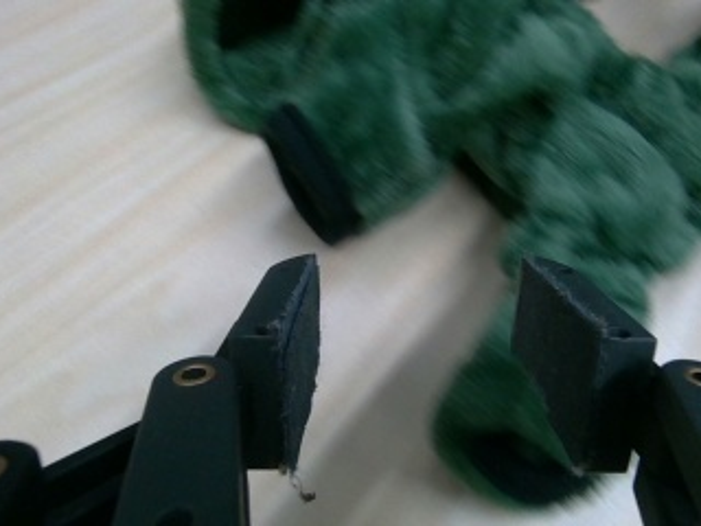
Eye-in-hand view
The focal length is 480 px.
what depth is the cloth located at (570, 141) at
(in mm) 150 mm or so.
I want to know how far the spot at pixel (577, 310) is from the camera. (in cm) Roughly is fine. About 8 cm.
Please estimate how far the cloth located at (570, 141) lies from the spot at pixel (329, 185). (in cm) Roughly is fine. Best guess: 8 cm.
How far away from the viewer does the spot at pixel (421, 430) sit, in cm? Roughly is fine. Roughly 14 cm from the viewpoint.
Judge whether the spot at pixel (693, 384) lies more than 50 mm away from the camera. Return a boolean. true
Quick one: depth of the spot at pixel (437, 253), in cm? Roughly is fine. It's about 17 cm away.
